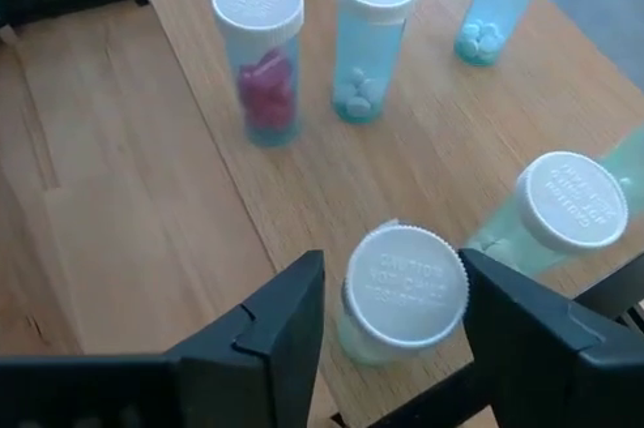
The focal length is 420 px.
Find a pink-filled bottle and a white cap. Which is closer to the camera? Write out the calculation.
Pink-filled bottle: at (257, 56), depth ≈ 12.6 cm
White cap: at (404, 285), depth ≈ 8.7 cm
Depths: 8.7 < 12.6
Answer: white cap
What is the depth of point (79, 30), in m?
0.368
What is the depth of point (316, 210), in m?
0.159
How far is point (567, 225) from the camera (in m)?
0.100
